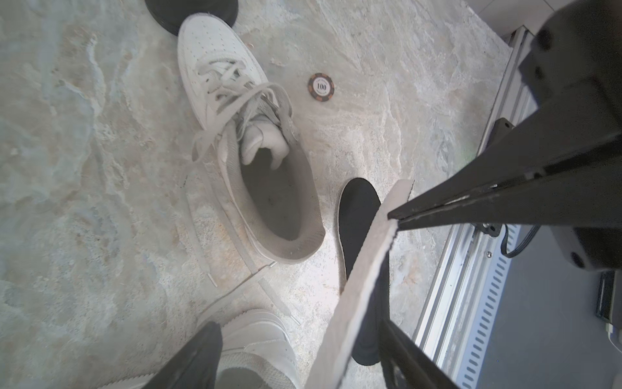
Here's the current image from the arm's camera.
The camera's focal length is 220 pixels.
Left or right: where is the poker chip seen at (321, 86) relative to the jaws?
Pretty sure it's right.
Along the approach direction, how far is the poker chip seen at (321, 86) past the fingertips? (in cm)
Roughly 29.2 centimeters ahead of the tips.
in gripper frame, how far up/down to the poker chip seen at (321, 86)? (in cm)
It's 8.9 centimeters up in the gripper's frame.
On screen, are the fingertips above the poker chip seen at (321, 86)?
No.
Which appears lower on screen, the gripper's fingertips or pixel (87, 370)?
In the picture, pixel (87, 370) appears lower than the gripper's fingertips.
